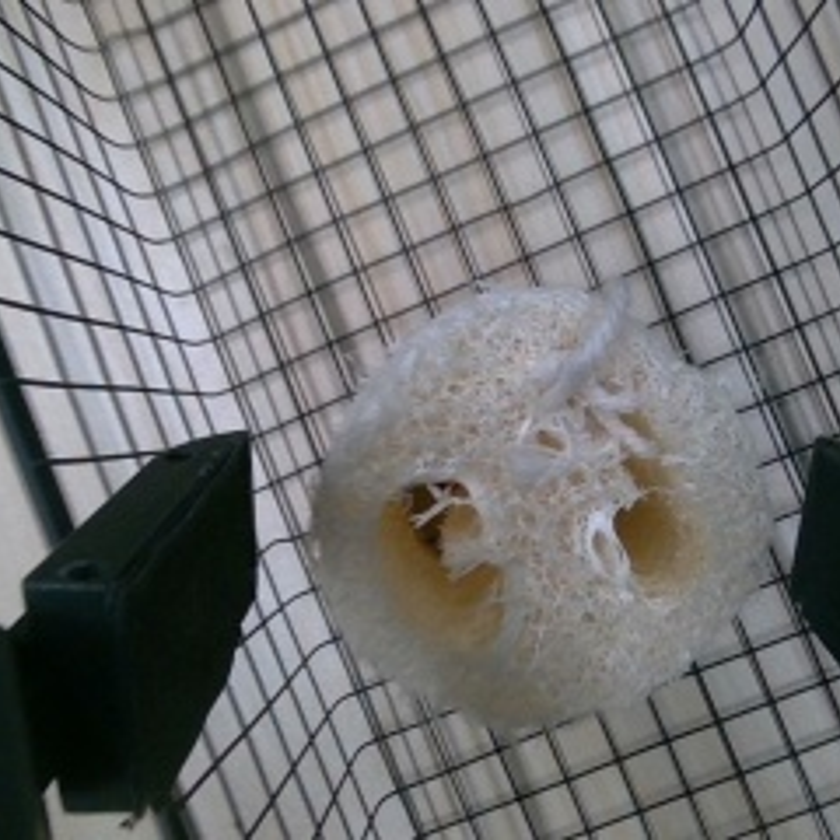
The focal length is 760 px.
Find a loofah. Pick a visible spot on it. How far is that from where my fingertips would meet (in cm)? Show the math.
Where the fingertips would meet: pixel (510, 464), depth: about 11.2 cm
Loofah: pixel (544, 509), depth: about 10.0 cm
Forward = object depth - fingertip depth = 10.0 - 11.2 = -1.2 cm
Right of the fingertips: about 0.4 cm
Down from the fingertips: about 0.5 cm
Distance = sqrt(forward^2 + right^2 + down^2) = sqrt((-1.2)^2 + 0.4^2 + 0.5^2) = 1.4 cm
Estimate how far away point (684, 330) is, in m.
0.178
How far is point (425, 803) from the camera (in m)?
0.185
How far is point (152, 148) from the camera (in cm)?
18.9
